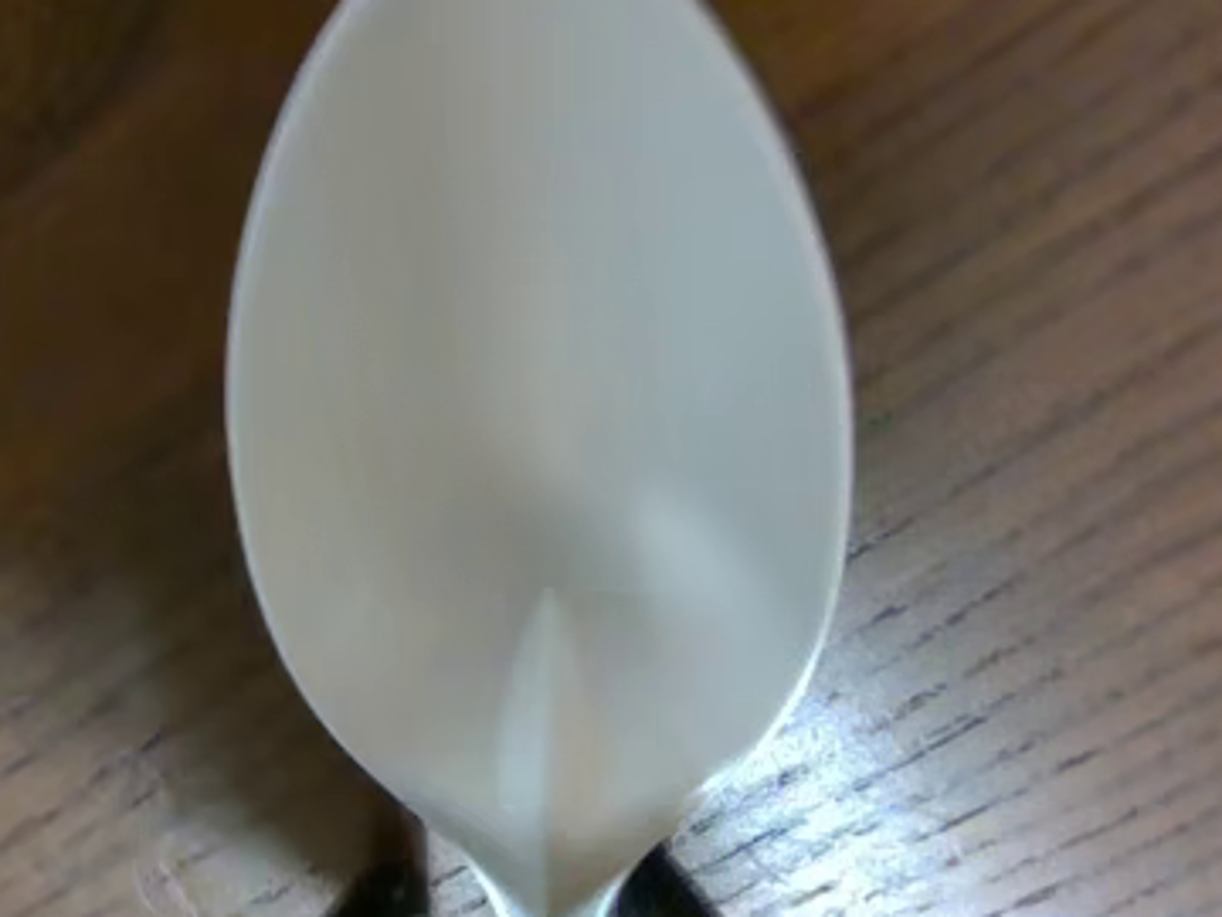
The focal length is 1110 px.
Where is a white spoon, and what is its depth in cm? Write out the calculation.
Position in the image: (538, 416)
Endpoints: (246, 546), (840, 546)
Apparent span = 840 − 246 = 594 px
Actual span ≈ 4.1 cm
Depth = focal length × actual span ÷ apparent span = 1110 × 4.1 ÷ 594 = 7.7 cm
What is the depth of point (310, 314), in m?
0.070
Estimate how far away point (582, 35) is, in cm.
6.3
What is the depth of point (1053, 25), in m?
0.065
